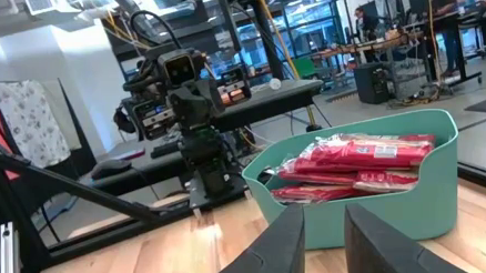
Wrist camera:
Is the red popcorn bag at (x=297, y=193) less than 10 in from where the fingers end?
No.
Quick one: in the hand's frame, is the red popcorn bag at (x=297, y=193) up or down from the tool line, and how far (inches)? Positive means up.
-5.9
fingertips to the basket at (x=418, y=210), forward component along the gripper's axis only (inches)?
10.4
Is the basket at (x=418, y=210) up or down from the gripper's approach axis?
down
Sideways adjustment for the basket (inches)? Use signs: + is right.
5.1
